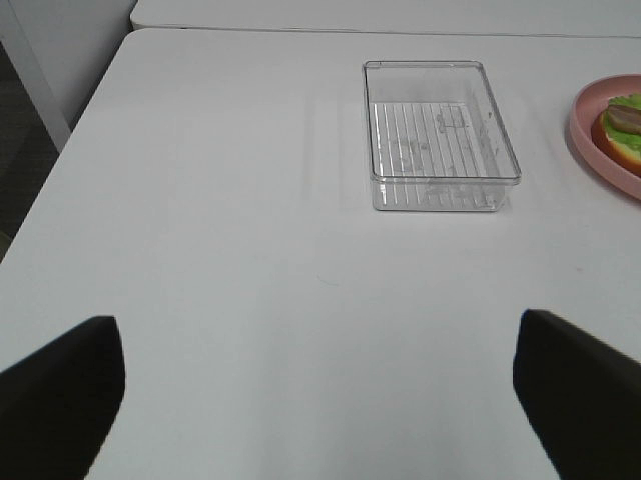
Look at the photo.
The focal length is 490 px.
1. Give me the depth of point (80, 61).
60.7 cm
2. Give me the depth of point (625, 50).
66.9 cm
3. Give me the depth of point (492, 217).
47.4 cm
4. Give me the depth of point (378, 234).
46.0 cm
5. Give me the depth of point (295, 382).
36.5 cm
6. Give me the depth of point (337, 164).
52.1 cm
